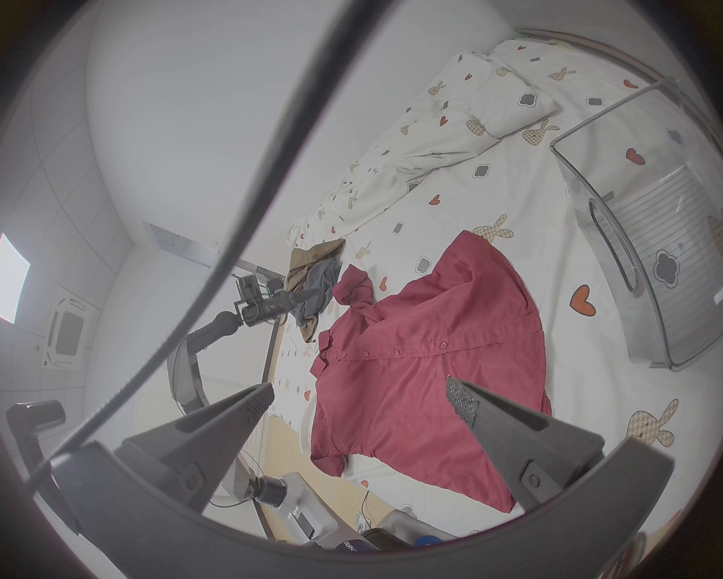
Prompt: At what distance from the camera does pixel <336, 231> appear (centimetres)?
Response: 104.3 centimeters

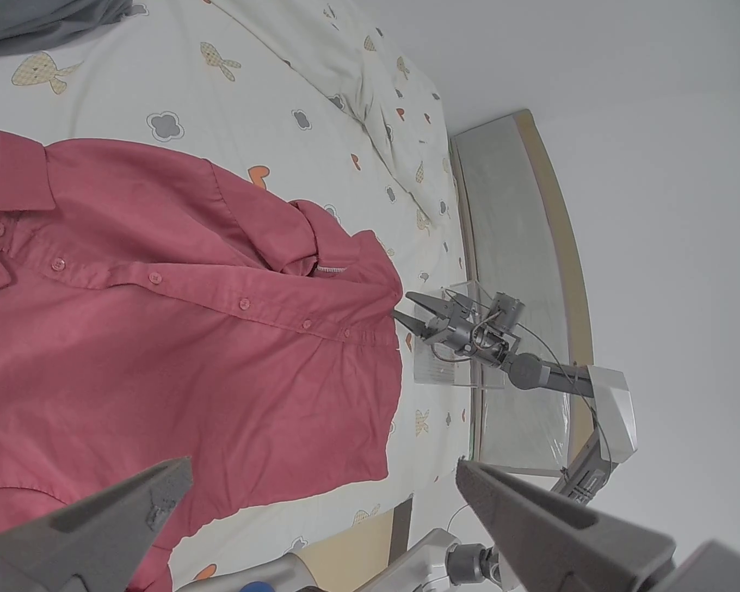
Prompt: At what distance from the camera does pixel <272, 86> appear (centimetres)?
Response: 41.7 centimeters

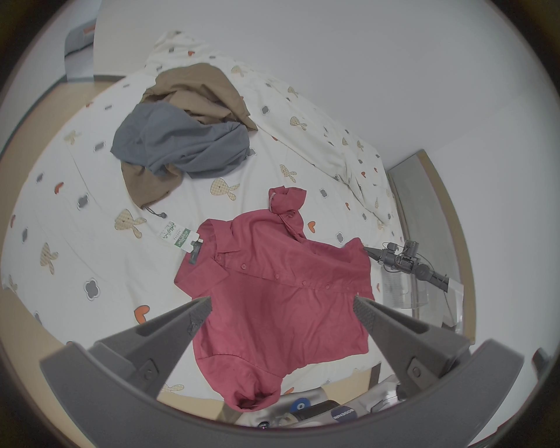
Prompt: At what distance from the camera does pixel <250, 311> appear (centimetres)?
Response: 30.1 centimeters

